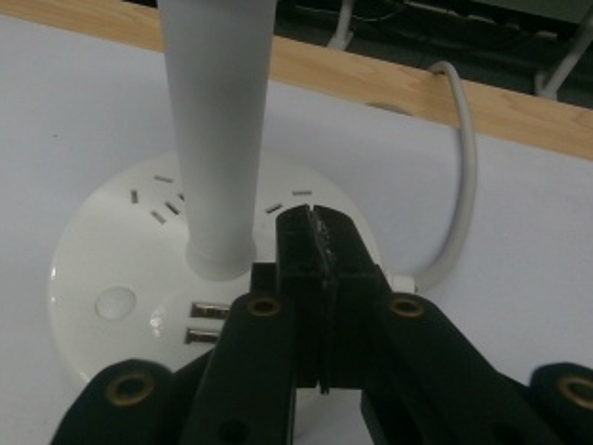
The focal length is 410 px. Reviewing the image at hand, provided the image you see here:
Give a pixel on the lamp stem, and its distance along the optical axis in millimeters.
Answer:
(219, 126), 92 millimeters

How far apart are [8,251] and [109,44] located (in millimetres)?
171

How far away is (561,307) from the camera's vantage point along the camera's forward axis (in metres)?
0.187

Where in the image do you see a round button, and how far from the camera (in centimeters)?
[116, 303], 12.7 centimeters

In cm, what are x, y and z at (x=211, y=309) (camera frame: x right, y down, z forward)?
(-2.7, 2.7, 13.0)

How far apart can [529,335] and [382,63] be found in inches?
9.62

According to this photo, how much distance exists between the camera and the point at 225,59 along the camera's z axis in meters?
0.080

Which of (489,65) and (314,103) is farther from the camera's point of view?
(489,65)

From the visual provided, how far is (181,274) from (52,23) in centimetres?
29.9

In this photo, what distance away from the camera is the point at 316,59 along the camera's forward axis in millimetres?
332

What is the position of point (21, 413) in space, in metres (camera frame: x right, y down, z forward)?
(-0.090, 0.063, 0.129)

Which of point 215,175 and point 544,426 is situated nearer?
point 544,426

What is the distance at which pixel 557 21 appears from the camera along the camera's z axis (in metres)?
1.610

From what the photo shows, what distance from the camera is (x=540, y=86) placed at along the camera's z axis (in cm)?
169.3

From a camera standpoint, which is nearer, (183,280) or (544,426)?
(544,426)

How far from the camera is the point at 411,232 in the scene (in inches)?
7.96

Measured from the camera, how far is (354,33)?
5.823 feet

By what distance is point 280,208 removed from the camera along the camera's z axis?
16.1 cm

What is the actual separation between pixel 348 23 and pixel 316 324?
1748mm
